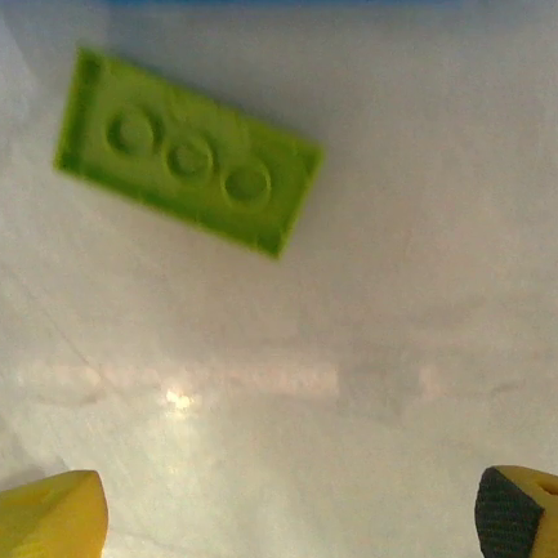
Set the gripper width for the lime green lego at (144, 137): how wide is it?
Somewhere near 0.031 m.
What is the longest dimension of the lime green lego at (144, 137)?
Estimated 0.064 m.
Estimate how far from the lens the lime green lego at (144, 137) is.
About 0.130 m.
